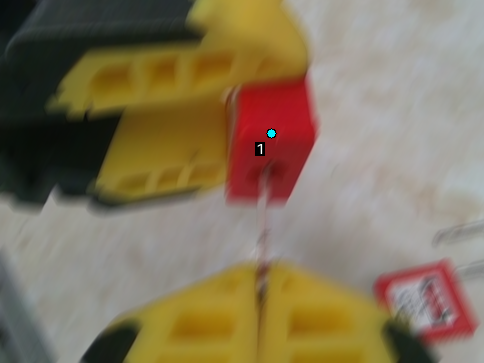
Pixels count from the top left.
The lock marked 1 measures 2.2 cm across.
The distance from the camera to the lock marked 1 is 9.4 cm.
